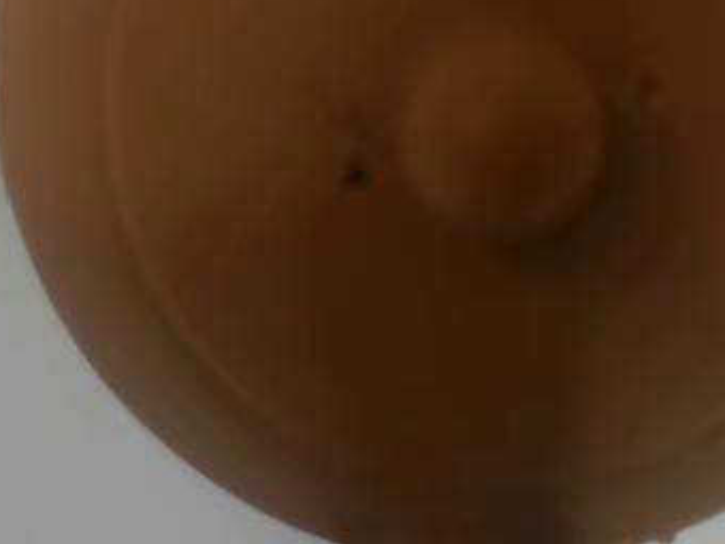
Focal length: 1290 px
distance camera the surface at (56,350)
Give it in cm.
Maybe 37.2 cm.
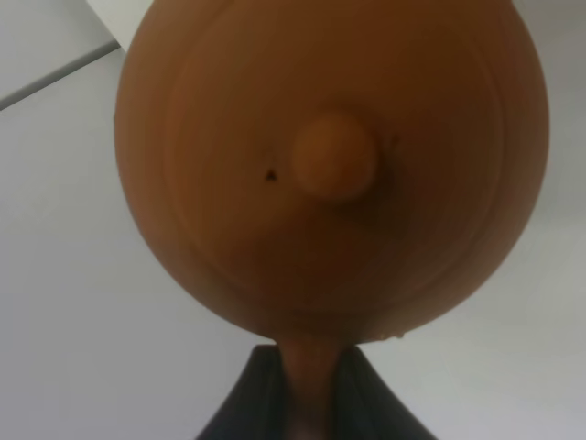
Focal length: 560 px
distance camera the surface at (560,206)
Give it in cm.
Maybe 19.1 cm.
